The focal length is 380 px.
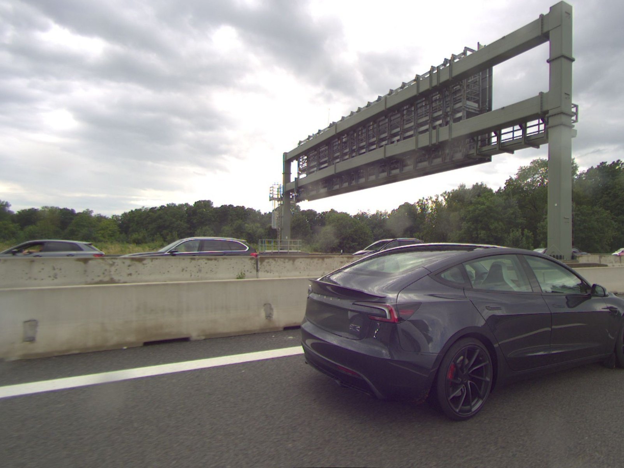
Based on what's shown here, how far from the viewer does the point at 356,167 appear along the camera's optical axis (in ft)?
86.8

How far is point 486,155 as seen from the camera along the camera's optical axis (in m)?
18.3

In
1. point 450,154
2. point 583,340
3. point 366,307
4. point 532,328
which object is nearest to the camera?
point 366,307

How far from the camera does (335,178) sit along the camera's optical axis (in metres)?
30.2

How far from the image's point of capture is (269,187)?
38.5 metres

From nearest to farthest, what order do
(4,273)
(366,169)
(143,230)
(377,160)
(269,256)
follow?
(4,273), (269,256), (377,160), (366,169), (143,230)

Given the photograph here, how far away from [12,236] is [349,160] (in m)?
30.2

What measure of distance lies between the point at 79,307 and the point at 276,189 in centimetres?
3298

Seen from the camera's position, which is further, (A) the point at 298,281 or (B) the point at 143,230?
(B) the point at 143,230

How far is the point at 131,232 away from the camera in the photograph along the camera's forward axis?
6460cm

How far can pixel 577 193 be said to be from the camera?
13068mm

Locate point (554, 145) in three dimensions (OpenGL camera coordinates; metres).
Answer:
(8.93, 3.14, -13.55)

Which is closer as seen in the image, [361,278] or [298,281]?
[361,278]

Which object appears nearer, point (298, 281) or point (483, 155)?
point (298, 281)

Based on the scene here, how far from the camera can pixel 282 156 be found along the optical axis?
3778 cm

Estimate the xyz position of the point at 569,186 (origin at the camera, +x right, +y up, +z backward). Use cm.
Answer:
(930, 165, -1321)

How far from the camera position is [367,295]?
2.86 m

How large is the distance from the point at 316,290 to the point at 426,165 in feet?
62.0

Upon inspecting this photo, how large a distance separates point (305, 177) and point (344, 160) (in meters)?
6.66

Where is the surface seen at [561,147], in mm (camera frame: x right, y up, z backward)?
(9203, 3054, -13543)

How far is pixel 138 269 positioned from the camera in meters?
9.44

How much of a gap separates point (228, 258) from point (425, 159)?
16068 mm

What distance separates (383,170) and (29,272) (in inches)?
854
